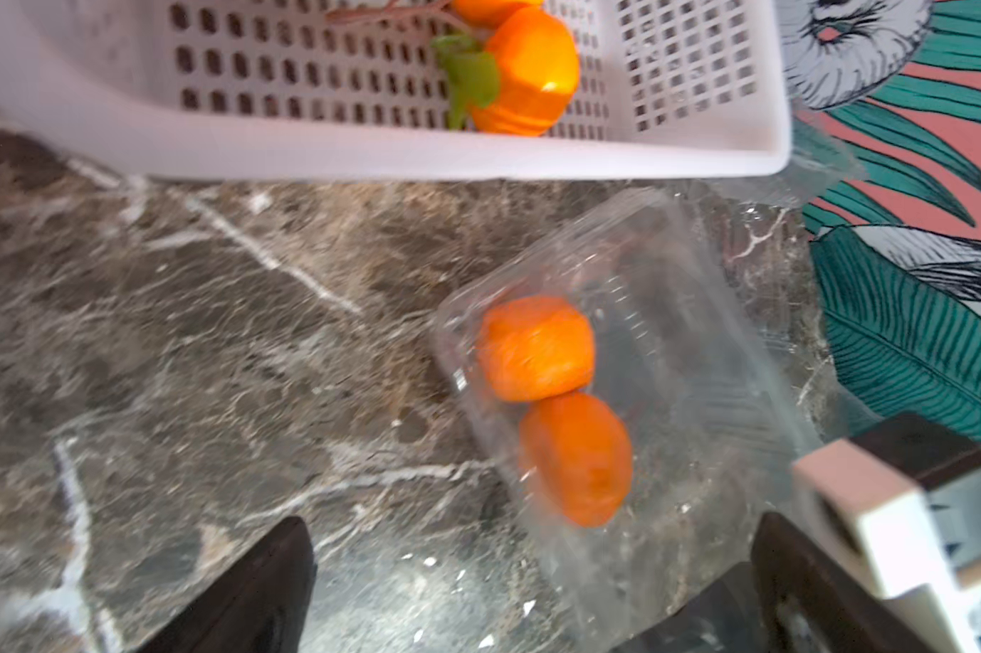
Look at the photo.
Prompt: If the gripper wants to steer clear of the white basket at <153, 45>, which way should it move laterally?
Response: right

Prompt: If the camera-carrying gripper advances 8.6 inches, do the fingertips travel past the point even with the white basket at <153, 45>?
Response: yes

